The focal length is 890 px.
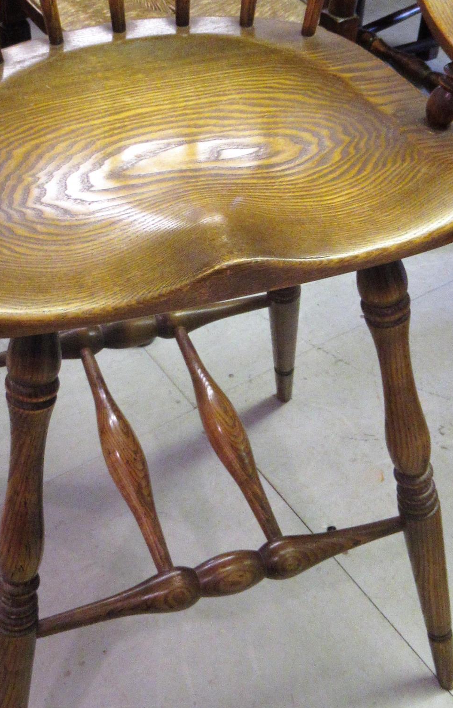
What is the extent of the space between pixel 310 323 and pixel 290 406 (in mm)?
198

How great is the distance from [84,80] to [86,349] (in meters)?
0.30

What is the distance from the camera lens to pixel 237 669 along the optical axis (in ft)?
3.53

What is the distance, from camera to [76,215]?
743mm

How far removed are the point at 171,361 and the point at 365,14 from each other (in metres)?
1.27

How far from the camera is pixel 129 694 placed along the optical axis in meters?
1.05

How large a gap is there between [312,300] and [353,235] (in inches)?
33.0

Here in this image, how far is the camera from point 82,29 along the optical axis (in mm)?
1002

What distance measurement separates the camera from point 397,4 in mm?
2302

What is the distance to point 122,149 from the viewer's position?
0.82 metres

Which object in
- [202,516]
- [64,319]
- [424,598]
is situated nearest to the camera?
[64,319]

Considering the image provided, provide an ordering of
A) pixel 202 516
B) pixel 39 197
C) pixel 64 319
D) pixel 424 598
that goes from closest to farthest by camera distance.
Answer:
pixel 64 319, pixel 39 197, pixel 424 598, pixel 202 516

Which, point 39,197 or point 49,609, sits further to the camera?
point 49,609

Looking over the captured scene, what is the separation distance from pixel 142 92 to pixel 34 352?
1.03ft

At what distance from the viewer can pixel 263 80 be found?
91cm

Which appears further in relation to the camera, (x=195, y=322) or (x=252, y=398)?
(x=252, y=398)

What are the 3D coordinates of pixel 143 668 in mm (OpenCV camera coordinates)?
(-99, 370, 1074)

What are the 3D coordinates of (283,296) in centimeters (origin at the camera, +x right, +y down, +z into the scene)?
(7, -8, 117)

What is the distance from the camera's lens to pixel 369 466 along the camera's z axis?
1286 mm

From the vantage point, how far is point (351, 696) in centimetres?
105

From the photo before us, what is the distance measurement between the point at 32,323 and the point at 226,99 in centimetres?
37

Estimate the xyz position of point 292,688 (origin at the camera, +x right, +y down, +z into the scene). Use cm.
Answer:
(8, 38, 106)

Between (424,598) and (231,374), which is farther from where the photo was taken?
(231,374)
